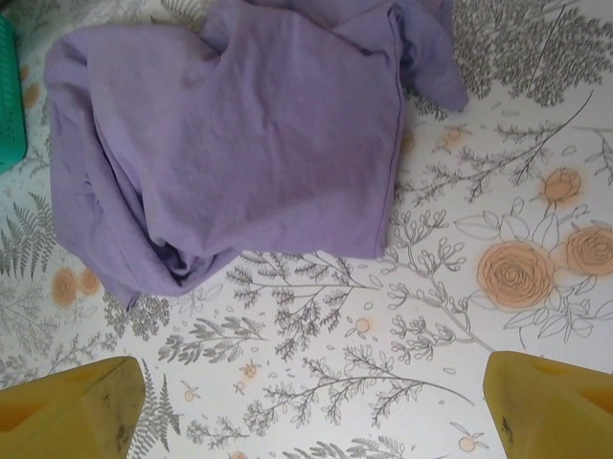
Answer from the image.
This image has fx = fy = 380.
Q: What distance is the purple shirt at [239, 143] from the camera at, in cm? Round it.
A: Estimated at 26 cm.
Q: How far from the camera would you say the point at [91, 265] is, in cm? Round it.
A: I'd estimate 36 cm.
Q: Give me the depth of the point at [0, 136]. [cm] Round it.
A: Roughly 40 cm.
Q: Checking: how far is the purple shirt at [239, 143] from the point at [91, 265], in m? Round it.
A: Straight line: 0.21 m.
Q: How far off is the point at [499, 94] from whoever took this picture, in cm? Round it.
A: The camera is 23 cm from the point at [499, 94].
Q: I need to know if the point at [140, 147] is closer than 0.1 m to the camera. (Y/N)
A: N
